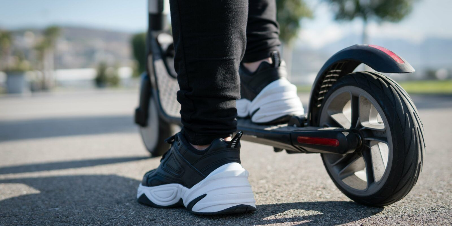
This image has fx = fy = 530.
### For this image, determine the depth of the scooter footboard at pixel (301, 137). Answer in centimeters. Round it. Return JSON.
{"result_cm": 87}

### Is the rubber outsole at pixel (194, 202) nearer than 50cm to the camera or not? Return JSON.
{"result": false}

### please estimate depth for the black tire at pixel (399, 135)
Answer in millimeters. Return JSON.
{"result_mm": 749}

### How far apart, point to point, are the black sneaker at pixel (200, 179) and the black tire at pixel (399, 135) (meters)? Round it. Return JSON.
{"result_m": 0.30}

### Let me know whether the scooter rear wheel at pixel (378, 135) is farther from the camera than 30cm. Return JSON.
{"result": true}

